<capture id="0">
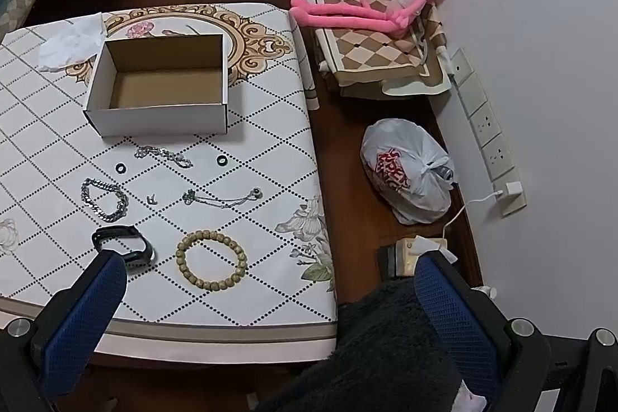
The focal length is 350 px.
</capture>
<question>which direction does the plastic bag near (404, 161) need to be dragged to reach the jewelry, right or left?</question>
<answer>Left</answer>
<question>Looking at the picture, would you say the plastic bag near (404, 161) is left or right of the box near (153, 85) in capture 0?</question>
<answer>Right</answer>
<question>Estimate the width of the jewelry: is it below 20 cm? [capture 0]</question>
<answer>Yep</answer>
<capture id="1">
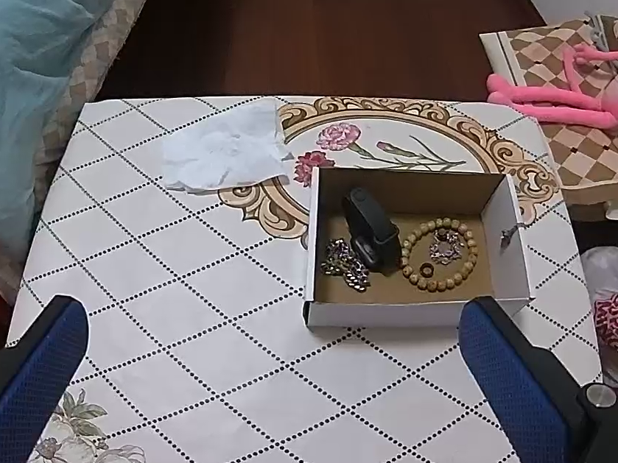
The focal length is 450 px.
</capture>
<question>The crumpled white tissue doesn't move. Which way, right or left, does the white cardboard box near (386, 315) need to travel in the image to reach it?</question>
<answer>Left</answer>
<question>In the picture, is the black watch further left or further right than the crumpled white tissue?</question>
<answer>Right</answer>
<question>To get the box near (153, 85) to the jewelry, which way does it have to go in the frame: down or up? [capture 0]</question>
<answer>Down</answer>
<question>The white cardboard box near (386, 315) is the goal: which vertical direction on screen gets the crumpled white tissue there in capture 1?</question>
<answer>Down</answer>
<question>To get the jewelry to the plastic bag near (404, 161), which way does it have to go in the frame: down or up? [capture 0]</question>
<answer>Up</answer>
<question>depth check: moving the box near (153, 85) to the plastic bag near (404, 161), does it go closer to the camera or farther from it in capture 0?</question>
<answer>Farther</answer>
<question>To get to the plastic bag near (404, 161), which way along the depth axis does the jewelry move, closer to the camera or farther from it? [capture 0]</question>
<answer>Farther</answer>
